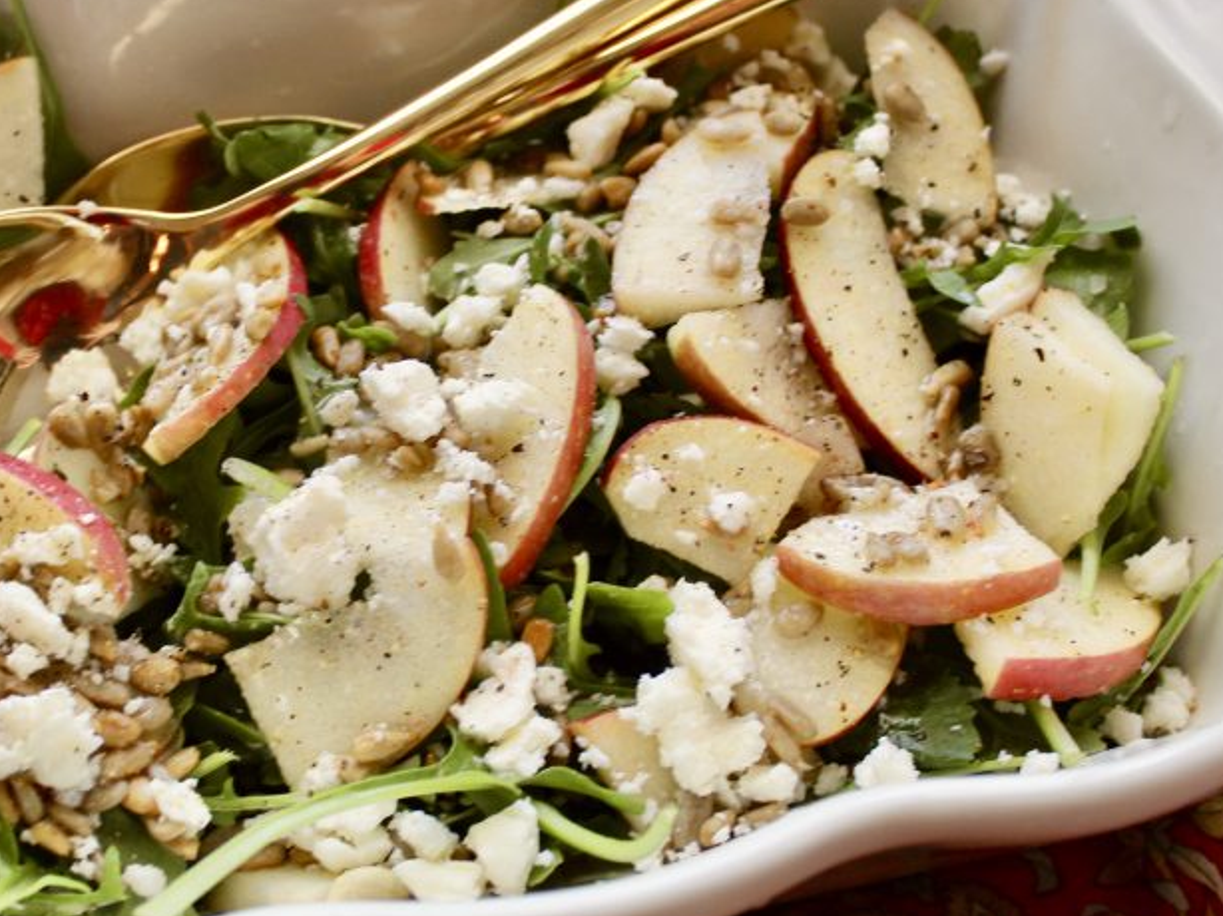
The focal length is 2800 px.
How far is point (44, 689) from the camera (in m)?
0.44
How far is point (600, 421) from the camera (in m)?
0.47
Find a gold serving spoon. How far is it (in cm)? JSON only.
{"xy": [118, 247], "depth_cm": 49.4}
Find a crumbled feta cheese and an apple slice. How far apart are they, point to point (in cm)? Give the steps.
Crumbled feta cheese: at (307, 546), depth ≈ 44.8 cm
Apple slice: at (859, 311), depth ≈ 47.8 cm
Offset in the image plane ≈ 10.1 cm
Depth offset = 47.8 − 44.8 = 3.0 cm
Distance = √(offset in the image plane² + depth offset²) = √(10.1² + 3.0²) = 10.5 cm
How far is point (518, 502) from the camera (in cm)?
46.1
